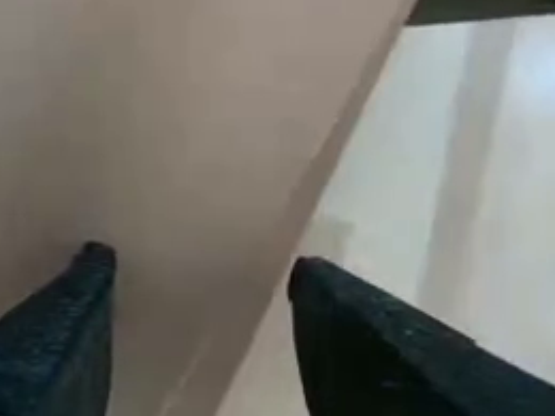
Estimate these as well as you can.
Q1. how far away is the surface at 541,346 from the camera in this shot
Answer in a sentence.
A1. Along the camera's viewing axis, the surface at 541,346 is 25.7 cm out.

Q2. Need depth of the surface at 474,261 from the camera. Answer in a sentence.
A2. In camera coordinates, the surface at 474,261 has a depth of 23.3 cm.

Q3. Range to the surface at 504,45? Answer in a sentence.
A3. In this image, the depth of the surface at 504,45 is roughly 21.7 cm.

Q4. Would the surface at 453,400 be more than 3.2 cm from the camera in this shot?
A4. Yes.

